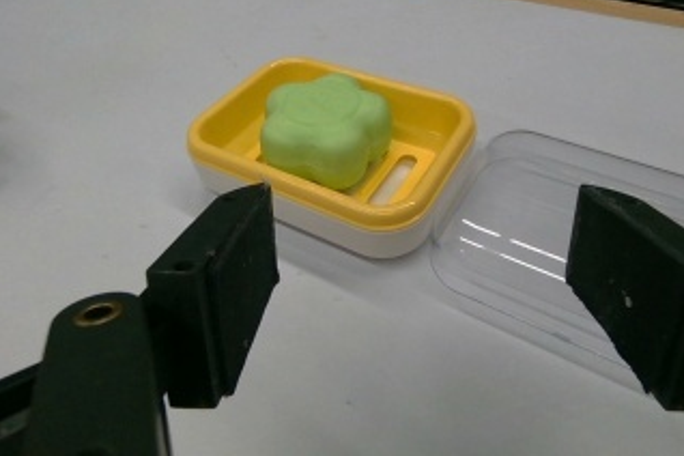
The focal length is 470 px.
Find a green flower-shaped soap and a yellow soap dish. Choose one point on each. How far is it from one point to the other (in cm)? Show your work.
Green flower-shaped soap: at (328, 127), depth ≈ 21.2 cm
Yellow soap dish: at (375, 216), depth ≈ 18.9 cm
Gap in the image plane ≈ 4.5 cm
Depth gap = 21.2 − 18.9 = 2.3 cm
Total distance = √(gap in the image plane² + depth gap²) = √(4.5² + 2.3²) = 5.1 cm
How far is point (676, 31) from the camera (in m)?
0.34
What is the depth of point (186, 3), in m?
0.42
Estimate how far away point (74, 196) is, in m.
0.25
